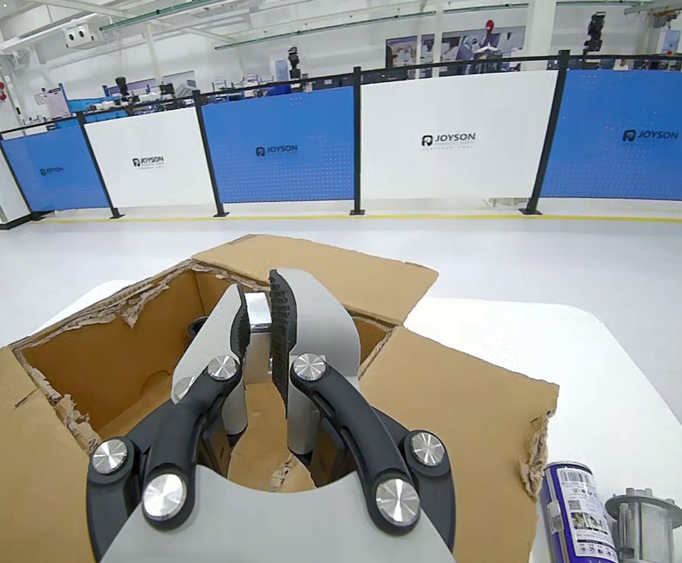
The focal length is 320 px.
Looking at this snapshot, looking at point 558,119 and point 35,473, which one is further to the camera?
point 558,119

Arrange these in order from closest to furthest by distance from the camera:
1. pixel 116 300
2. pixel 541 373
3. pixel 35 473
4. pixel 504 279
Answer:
1. pixel 35 473
2. pixel 116 300
3. pixel 541 373
4. pixel 504 279

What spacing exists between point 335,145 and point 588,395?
2.778 metres

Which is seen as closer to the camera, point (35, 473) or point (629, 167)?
point (35, 473)

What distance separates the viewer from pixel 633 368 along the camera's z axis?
18.38 inches

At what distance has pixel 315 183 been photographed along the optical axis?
302.2cm

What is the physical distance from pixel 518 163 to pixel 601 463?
292.7 cm

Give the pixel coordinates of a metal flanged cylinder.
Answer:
(645, 539)

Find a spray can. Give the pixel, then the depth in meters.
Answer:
[578,531], 0.257 meters

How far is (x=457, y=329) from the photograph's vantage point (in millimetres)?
550

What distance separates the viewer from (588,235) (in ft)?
8.131

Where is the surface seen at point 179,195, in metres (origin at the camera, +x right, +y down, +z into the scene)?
(-1.747, -0.906, 3.220)

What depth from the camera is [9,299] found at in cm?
192.6

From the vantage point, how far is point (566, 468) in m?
0.303

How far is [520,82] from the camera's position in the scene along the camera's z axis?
8.167 ft

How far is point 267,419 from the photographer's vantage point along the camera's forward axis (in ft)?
1.258

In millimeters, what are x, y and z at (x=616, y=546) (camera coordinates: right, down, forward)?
(228, 217, 266)

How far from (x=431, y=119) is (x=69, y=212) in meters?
4.218

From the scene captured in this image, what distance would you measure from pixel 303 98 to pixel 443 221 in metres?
1.568
